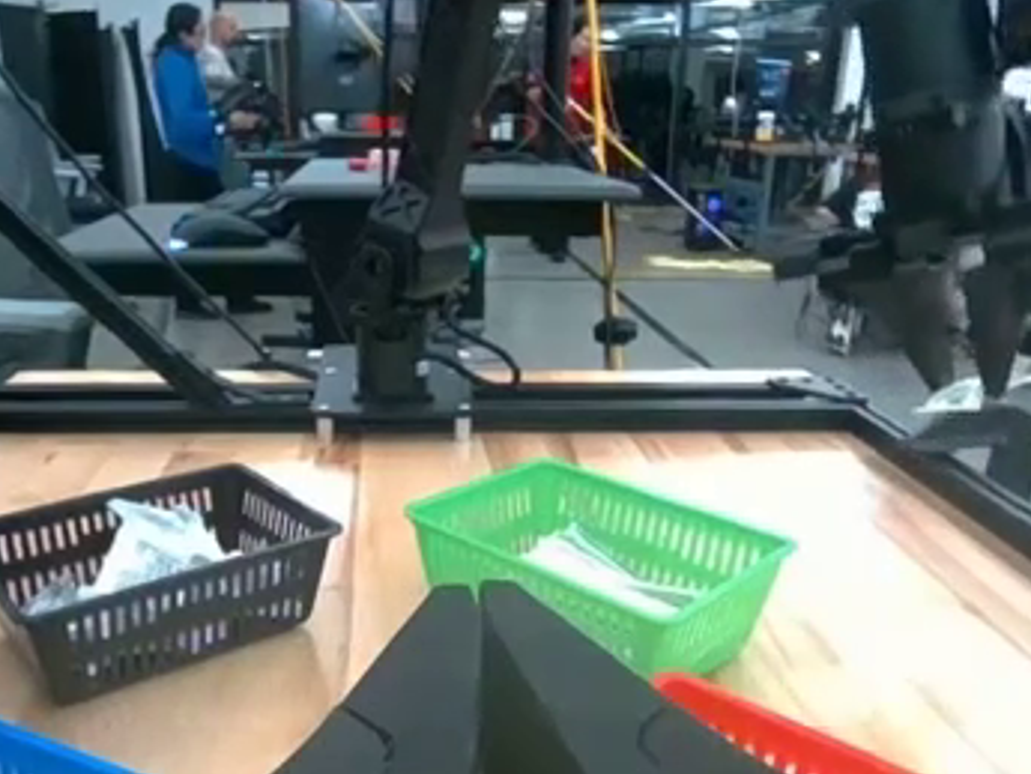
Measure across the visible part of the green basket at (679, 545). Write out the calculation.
True size: about 17.0 cm
Edges: (413, 503), (755, 620)
Apparent size = sqrt((755 - 413)^2 + (620 - 503)^2) = 361 px
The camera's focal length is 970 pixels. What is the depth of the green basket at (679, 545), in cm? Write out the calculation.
Distance from the camera = focal length * true size / apparent size = 970 * 17.0 / 361 = 45.7 cm
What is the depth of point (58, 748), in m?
0.302
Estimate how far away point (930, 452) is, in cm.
68.8
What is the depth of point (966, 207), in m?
0.463
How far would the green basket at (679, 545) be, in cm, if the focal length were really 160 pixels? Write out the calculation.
Distance from the camera = focal length * true size / apparent size = 160 * 17.0 / 361 = 7.5 cm
